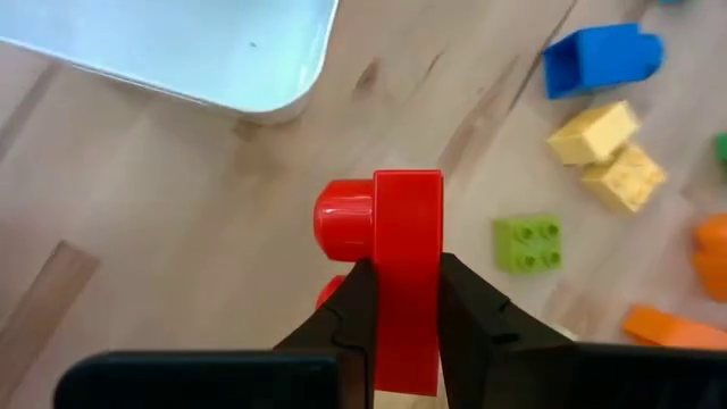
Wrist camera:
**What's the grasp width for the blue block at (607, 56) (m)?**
Roughly 0.032 metres

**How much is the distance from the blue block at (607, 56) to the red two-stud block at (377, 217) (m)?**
Roughly 0.184 metres

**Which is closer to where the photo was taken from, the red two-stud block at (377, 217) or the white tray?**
The red two-stud block

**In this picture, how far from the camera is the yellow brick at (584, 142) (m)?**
Roughly 0.204 metres

